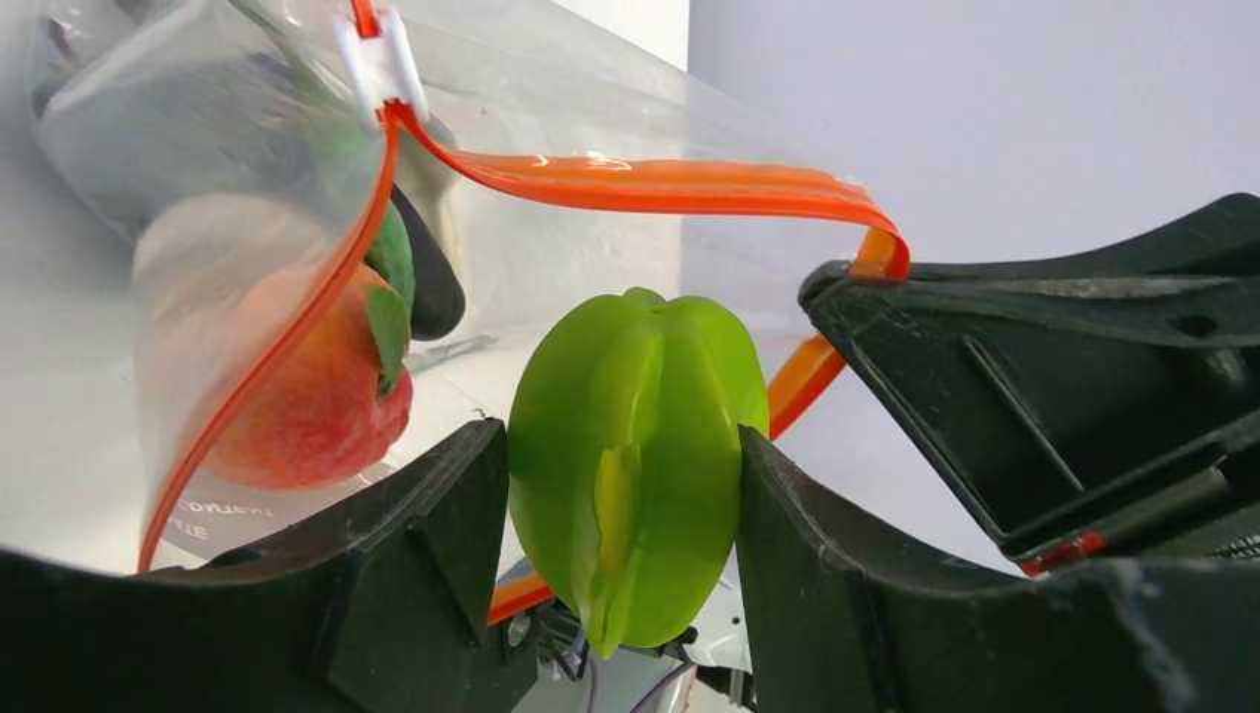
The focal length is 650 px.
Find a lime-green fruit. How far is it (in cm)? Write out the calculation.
Position in the image: (641, 392)
Edges: (580, 617), (675, 298)
Apparent span = √((675 - 580)² + (617 - 298)²) = 333 px
Physical span ≈ 6.6 cm
Depth = focal length · physical span / apparent span = 650 · 6.6 / 333 = 12.9 cm
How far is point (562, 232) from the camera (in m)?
0.524
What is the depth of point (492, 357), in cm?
47.1
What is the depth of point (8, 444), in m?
0.235
